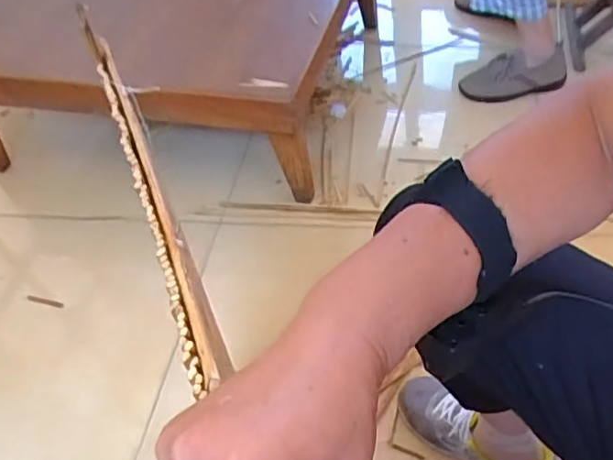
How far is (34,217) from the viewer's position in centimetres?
127.6

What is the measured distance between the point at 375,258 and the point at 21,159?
115.7cm

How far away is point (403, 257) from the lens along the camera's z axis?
10.99 inches

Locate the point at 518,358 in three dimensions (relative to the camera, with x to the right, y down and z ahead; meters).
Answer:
(0.163, 0.099, 0.430)

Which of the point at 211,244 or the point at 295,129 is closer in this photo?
the point at 295,129

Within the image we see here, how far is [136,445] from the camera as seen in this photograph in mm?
870

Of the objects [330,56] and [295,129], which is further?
[330,56]

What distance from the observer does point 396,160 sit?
3.701ft

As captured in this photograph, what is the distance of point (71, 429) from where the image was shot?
0.922 metres

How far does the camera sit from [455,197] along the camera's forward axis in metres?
0.289

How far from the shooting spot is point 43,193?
1318 millimetres

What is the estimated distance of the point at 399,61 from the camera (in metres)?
1.464

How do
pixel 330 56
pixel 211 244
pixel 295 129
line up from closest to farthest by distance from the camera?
pixel 295 129, pixel 211 244, pixel 330 56

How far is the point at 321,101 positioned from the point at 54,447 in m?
0.801

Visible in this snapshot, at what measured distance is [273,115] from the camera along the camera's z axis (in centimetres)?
97.5

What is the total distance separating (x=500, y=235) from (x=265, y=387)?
13.9 centimetres

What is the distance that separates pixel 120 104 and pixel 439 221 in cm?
28.1

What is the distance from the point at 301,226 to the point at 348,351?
0.846 m

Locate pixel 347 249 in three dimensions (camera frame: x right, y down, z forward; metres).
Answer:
(0.082, 0.036, 1.077)

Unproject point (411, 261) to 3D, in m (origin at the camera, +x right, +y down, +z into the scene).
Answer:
(0.051, 0.015, 0.277)

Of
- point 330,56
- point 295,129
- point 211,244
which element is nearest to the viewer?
point 295,129

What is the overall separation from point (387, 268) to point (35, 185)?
3.836 feet
